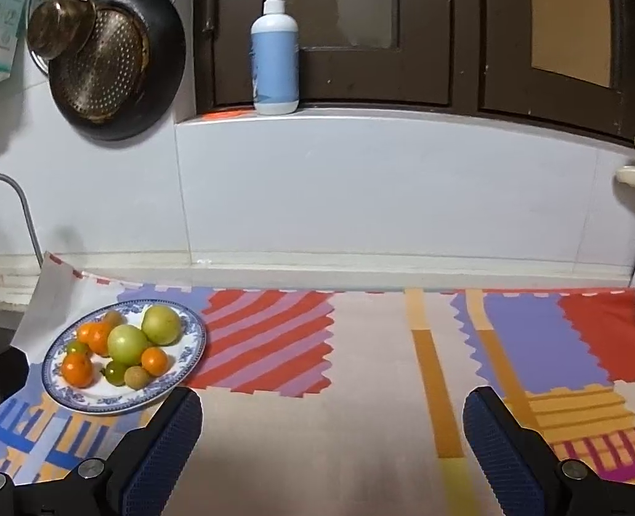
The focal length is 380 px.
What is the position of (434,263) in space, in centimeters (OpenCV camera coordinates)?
(16.4, 0.7, 51.7)

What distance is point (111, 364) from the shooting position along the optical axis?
1.194 feet

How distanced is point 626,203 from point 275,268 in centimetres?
55.7

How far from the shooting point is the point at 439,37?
1.466 feet

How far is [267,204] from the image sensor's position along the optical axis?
1.657 ft

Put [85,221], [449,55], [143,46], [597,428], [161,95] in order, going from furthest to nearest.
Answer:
1. [85,221]
2. [449,55]
3. [161,95]
4. [143,46]
5. [597,428]

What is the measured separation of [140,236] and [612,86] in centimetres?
79.6

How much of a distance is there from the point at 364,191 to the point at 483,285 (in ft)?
0.718

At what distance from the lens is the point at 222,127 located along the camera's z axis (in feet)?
1.515

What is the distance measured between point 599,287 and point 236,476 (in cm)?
58.3

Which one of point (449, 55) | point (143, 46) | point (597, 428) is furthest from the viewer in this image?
point (449, 55)

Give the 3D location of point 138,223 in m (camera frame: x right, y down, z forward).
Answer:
(-0.271, -0.056, 0.530)

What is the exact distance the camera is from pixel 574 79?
0.438 meters

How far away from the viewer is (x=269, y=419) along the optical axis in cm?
33.5

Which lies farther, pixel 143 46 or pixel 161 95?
pixel 161 95

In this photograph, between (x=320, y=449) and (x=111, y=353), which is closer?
(x=320, y=449)

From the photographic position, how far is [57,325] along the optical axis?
47.9 centimetres

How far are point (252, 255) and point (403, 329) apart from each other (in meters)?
0.234

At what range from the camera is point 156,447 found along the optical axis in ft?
0.264

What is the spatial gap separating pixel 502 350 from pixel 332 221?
277 mm

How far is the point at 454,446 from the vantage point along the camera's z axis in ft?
0.967

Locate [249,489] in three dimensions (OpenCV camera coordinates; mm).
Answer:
(-57, 186, 264)

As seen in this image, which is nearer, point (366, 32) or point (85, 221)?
point (366, 32)
